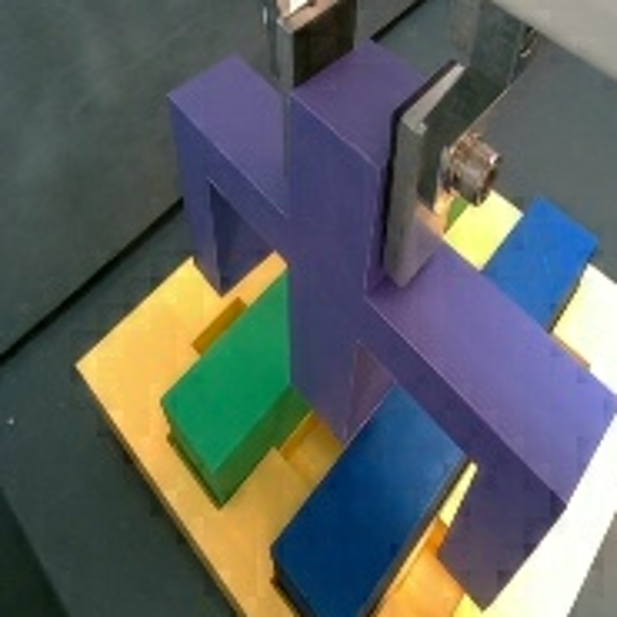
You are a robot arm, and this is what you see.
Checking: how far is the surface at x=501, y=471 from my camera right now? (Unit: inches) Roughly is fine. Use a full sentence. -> In camera coordinates, the surface at x=501, y=471 has a depth of 5in.
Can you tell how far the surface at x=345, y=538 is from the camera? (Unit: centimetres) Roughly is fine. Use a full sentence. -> Seen from the camera, the surface at x=345, y=538 lies at a depth of 20cm.
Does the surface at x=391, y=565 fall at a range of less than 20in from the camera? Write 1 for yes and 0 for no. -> 1
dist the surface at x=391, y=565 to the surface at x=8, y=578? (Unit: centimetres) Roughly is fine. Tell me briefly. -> Straight-line distance, the surface at x=391, y=565 to the surface at x=8, y=578: 18cm.
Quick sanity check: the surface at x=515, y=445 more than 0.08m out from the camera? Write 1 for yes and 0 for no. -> 1
